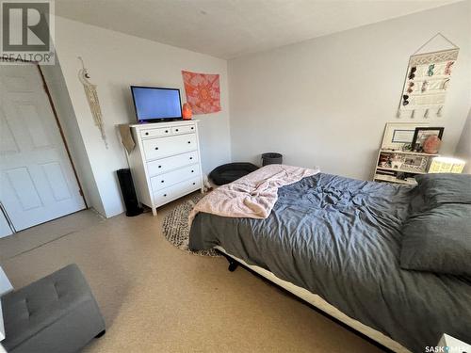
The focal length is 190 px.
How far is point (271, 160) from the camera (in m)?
3.410
